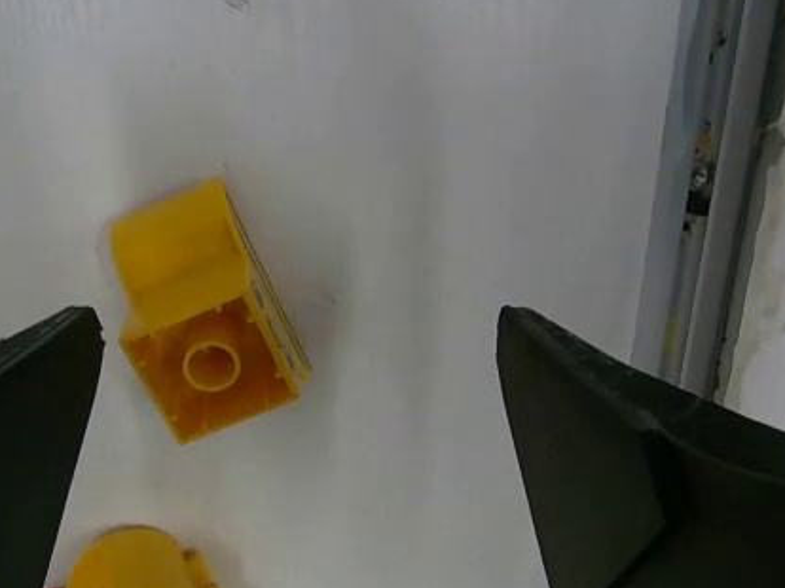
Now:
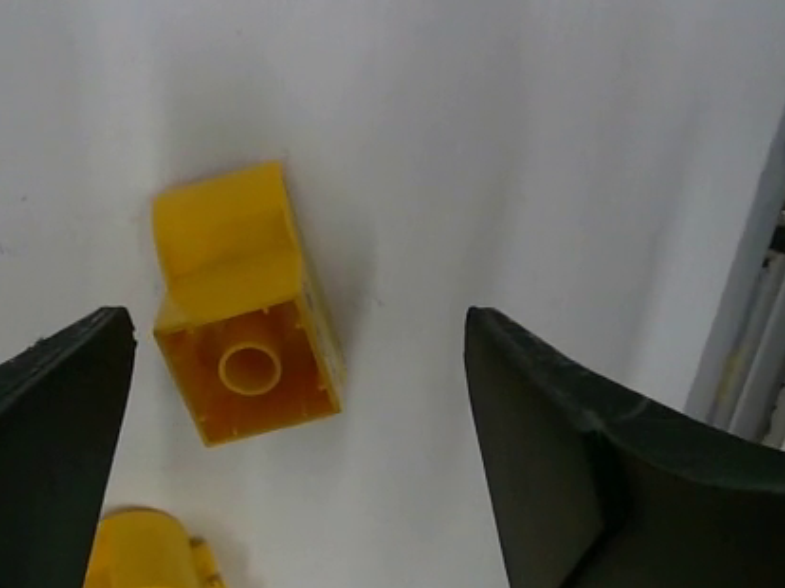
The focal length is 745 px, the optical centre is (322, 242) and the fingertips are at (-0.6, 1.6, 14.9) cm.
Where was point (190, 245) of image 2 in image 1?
[147, 262]
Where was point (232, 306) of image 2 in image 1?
[188, 309]
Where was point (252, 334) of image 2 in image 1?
[210, 333]
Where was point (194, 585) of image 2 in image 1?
out of view
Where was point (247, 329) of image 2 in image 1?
[204, 328]
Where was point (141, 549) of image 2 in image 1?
[136, 563]
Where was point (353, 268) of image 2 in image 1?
[302, 268]
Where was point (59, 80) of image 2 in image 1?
[12, 126]
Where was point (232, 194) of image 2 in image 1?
[180, 211]
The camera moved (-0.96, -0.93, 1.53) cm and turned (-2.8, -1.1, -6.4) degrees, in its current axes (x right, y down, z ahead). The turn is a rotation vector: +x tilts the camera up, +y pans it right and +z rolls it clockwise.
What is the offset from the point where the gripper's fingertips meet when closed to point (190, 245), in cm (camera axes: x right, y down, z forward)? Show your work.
Same point in image 1: (147, 262)
Lens distortion: small
Without the rotation = (147, 262) rotated by (2.8, 1.1, 6.4) degrees = (163, 207)
Shift in y = 207 - 245 = -38 px
Pixels from centre = 207 - 242 = -35 px
Depth = (focal length · move down - pixels from centre · move ahead) / shift = (745 · (-0.93) - (-35) · 1.53) / (-38) = (-692.85 - (-53.55)) / (-38) = -639.3 / (-38) = 16.8 cm
Right of the camera = (x - centre x) · depth / focal length = (190 - 322) · 16.8 / 745 = -3.0 cm
Down from the camera = (y - centre y) · depth / focal length = (245 - 242) · 16.8 / 745 = 0.1 cm
Offset = (right, down, depth) - fingertips = (-3.0, 0.1, 16.8) - (-0.6, 1.6, 14.9) = (-2.4, -1.5, 1.9) cm
Is that point where the fingertips would close? no
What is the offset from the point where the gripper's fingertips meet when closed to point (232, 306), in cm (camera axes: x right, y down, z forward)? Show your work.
Same point in image 1: (188, 309)
Lens distortion: small
Without the rotation = (188, 309) rotated by (2.8, 1.1, 6.4) degrees = (198, 258)
Shift in y = 258 - 306 = -48 px
Pixels from centre = 258 - 242 = 16 px
Depth = (focal length · move down - pixels from centre · move ahead) / shift = (745 · (-0.93) - 16 · 1.53) / (-48) = (-692.85 - 24.48) / (-48) = -717.33 / (-48) = 14.9 cm
Right of the camera = (x - centre x) · depth / focal length = (232 - 322) · 14.9 / 745 = -1.8 cm
Down from the camera = (y - centre y) · depth / focal length = (306 - 242) · 14.9 / 745 = 1.3 cm
Offset = (right, down, depth) - fingertips = (-1.8, 1.3, 14.9) - (-0.6, 1.6, 14.9) = (-1.2, -0.3, 0.0) cm
Is that point where the fingertips would close? yes
